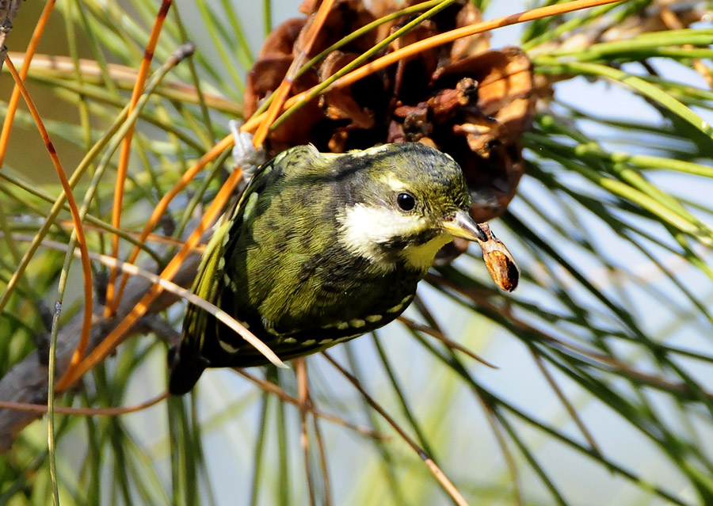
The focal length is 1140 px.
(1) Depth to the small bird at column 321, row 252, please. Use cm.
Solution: 28.1 centimetres
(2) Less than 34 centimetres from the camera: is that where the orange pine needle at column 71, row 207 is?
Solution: yes
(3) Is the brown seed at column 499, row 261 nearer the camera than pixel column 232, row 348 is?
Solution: yes
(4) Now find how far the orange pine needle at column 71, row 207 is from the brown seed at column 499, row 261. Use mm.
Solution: 87 millimetres
